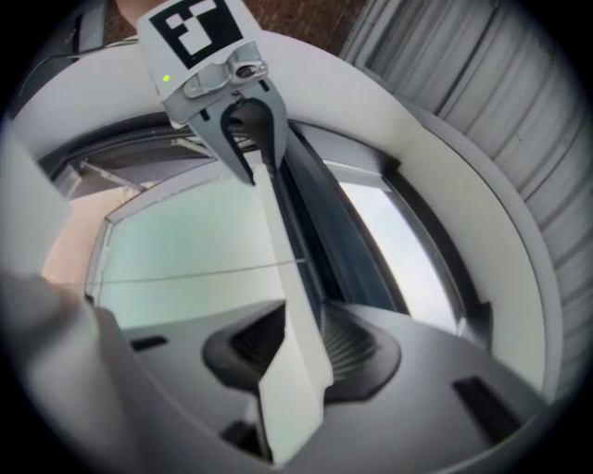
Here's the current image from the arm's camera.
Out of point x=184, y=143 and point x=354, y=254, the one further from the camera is point x=184, y=143.
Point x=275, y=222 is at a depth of 31.6 cm.
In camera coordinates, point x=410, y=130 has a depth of 50.8 cm.
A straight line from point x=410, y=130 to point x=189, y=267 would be 104.7 cm long.
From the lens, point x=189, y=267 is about 26.3 cm away.
